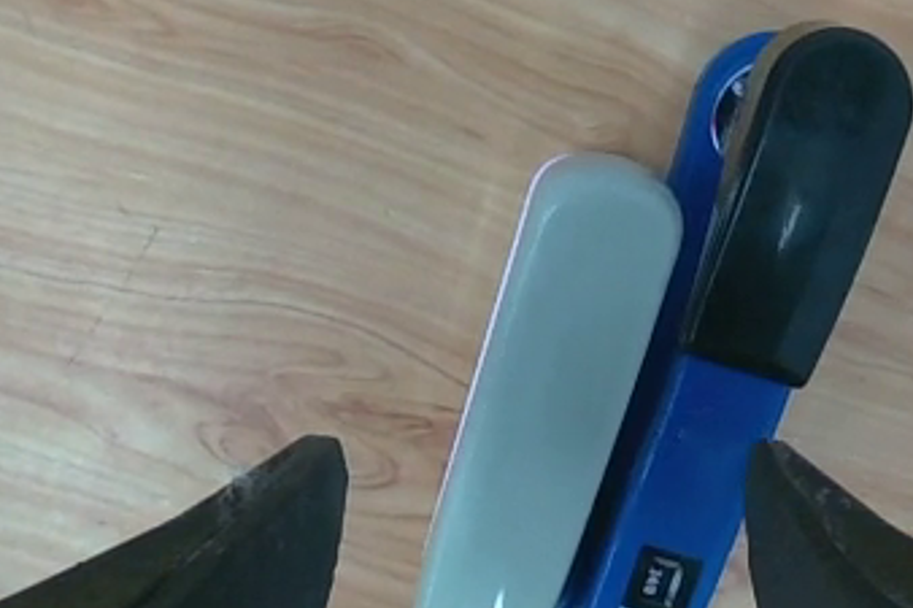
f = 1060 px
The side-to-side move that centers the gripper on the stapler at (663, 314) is 21 mm to the right.
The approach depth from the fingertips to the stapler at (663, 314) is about 51 mm.
